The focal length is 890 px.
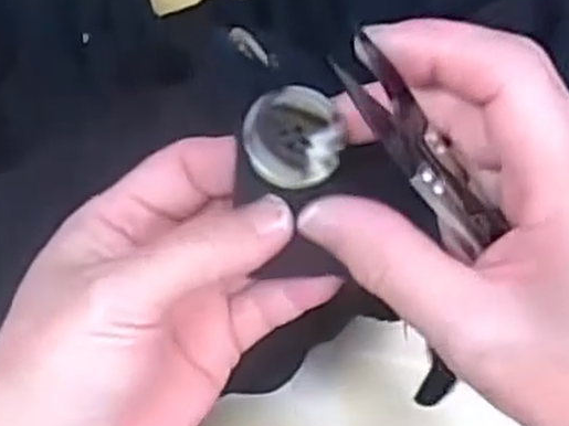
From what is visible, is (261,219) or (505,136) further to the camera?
(261,219)

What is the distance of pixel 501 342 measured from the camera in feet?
0.728

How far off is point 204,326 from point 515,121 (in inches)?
4.33

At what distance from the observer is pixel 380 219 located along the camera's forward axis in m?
0.236

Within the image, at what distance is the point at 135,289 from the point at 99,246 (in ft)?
0.095

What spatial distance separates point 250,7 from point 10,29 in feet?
0.503

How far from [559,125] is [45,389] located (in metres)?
0.138

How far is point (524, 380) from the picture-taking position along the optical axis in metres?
0.224

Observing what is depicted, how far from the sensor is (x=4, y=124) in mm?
479

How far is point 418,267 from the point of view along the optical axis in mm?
230

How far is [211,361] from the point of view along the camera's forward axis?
0.265 m

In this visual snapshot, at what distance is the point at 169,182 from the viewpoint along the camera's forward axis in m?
0.258

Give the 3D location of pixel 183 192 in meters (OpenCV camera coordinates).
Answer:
(-0.029, -0.006, 0.259)

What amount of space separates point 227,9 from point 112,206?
1.095 feet

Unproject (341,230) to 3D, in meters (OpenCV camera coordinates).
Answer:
(0.015, 0.005, 0.238)

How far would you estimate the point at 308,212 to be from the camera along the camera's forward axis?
0.788ft

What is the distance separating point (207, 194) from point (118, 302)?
0.170 feet

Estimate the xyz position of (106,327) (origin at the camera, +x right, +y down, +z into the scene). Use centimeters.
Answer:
(-4.5, 2.9, 22.0)

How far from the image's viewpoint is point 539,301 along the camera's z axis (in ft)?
0.713
